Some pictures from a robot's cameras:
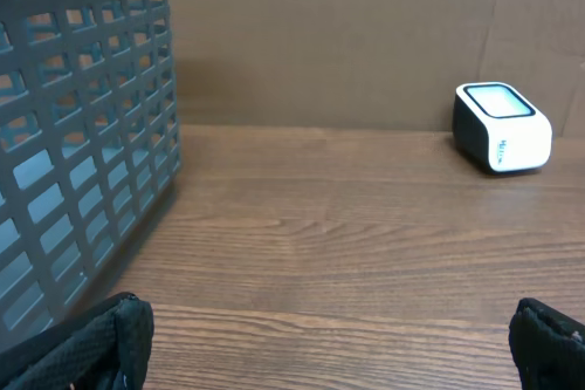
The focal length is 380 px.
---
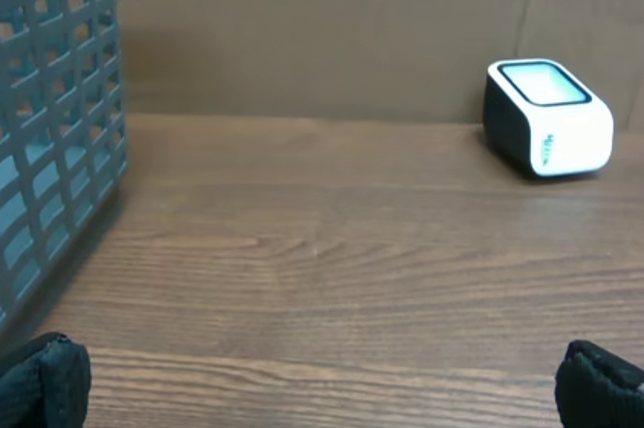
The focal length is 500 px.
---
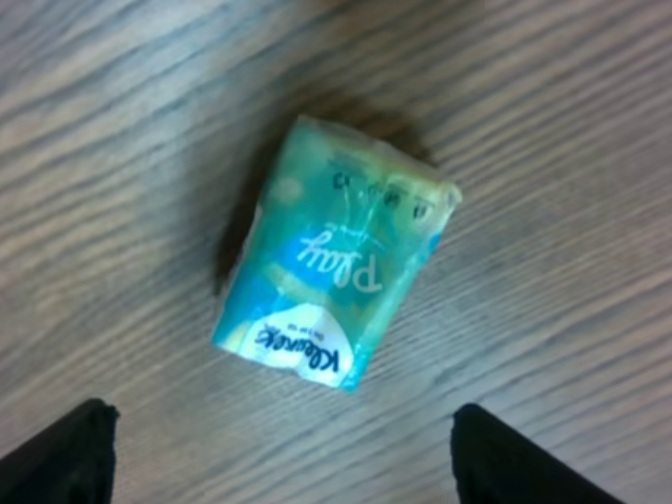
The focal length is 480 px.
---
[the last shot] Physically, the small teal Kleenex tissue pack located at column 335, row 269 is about 7.5 cm in length.
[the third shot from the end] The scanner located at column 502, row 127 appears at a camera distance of 46.0 cm.
